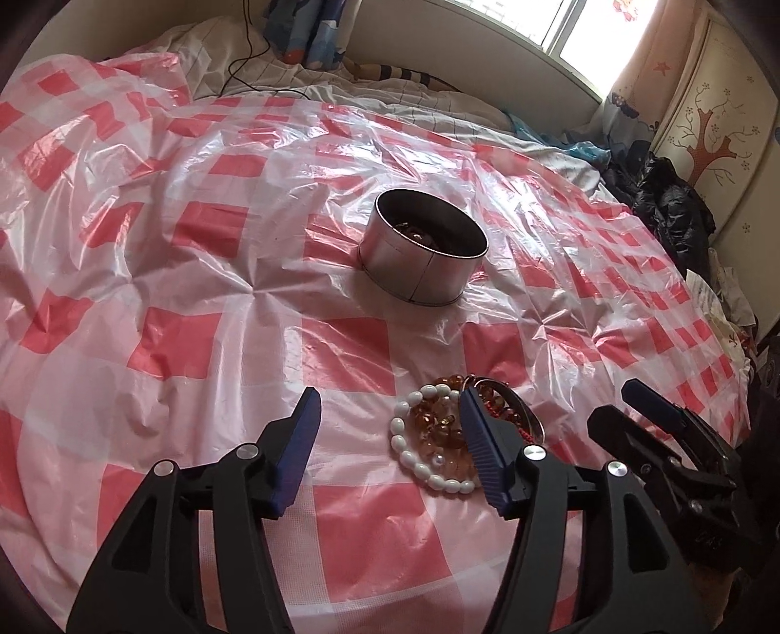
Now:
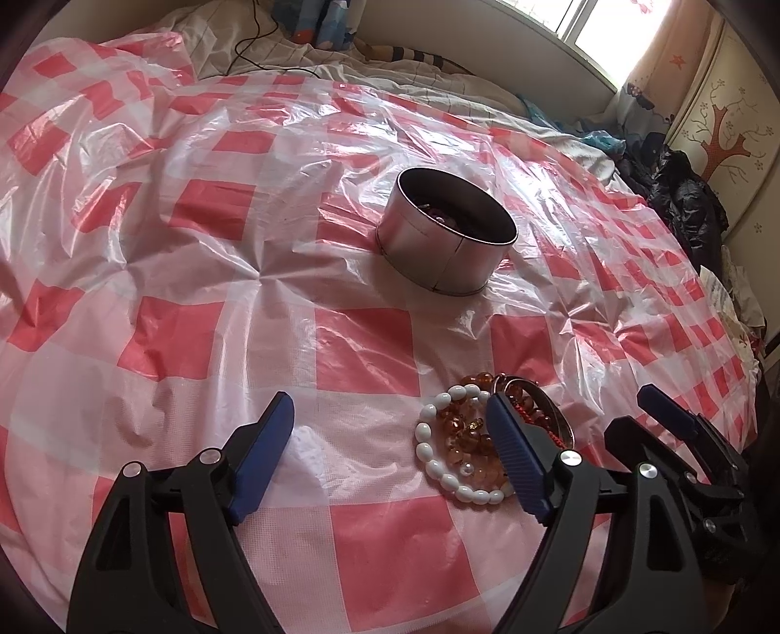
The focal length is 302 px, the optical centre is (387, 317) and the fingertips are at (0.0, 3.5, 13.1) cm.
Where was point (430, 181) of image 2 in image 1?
[407, 201]
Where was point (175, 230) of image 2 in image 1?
[177, 248]
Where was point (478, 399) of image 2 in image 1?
[449, 398]
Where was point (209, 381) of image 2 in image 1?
[209, 380]
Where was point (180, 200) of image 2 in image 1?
[180, 221]
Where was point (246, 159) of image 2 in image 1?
[240, 182]
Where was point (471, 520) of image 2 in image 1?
[443, 506]
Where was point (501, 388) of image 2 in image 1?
[471, 388]
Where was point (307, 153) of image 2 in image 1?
[296, 176]
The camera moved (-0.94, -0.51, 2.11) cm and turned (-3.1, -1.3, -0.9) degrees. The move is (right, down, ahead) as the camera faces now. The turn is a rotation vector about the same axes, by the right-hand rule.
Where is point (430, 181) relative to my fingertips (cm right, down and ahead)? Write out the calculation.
Match in image 1: (407, 201)
Lens distortion: too large to triangulate
Depth by eye ≈ 23.1 cm
Right of the camera ≈ 3.6 cm
Down from the camera ≈ -11.4 cm
From the fingertips = (right, down, depth) − fingertips = (3.6, -11.4, 23.1) − (0.0, 3.5, 13.1) = (3.6, -14.9, 10.0) cm
Would closing now pinch that exact spot? no
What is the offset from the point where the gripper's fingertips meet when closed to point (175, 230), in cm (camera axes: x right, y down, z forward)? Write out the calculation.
Match in image 1: (177, 248)
Lens distortion: too large to triangulate
Depth by eye ≈ 15.9 cm
Right of the camera ≈ -14.2 cm
Down from the camera ≈ -5.8 cm
From the fingertips = (right, down, depth) − fingertips = (-14.2, -5.8, 15.9) − (0.0, 3.5, 13.1) = (-14.2, -9.3, 2.8) cm
Would closing now pinch that exact spot? no
